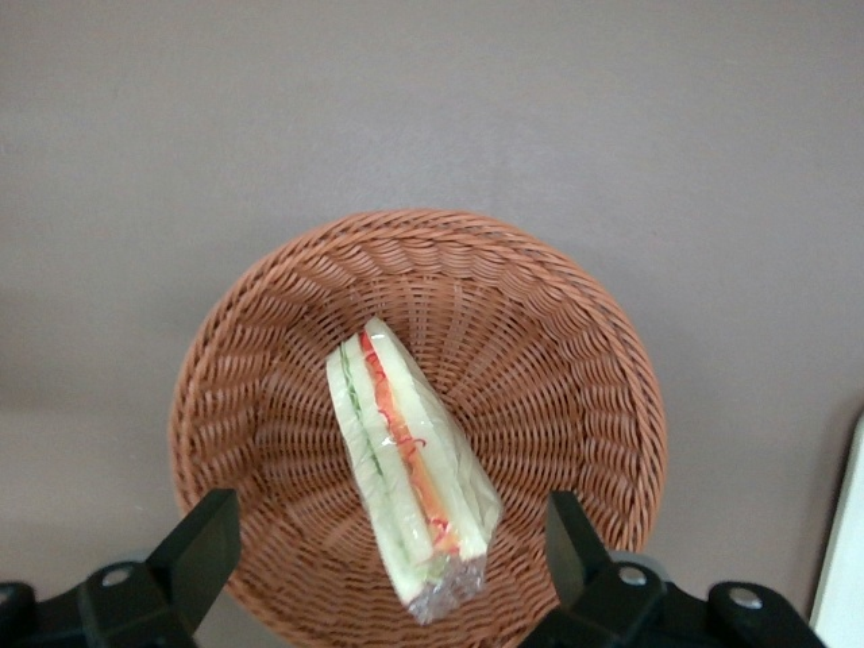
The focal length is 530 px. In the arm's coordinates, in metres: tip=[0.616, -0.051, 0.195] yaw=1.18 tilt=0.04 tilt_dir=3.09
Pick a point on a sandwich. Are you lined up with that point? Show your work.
Sandwich: at (404, 474)
Going straight down, the gripper lands at: (414, 401)
Offset right in the picture ≈ -0.004 m
Offset up in the picture ≈ -0.032 m
Picture right, in the arm's axes = (cos(yaw), sin(yaw)) = (cos(1.18), sin(1.18)) = (0.381, 0.925)
Picture up, in the arm's axes = (-sin(yaw), cos(yaw)) = (-0.925, 0.381)
Move = offset right · picture right + offset up · picture up = -0.004 · (0.381, 0.925) + (-0.032) · (-0.925, 0.381) = (0.028, -0.016) m
New position = tip + move = (0.616, -0.051) + (0.028, -0.016) = (0.644, -0.067) m
Length of the move = √(0.028² + (-0.016)²) = 0.032 m
Lined up (within 0.02 m)? 0.032 ≥ 0.02, so no
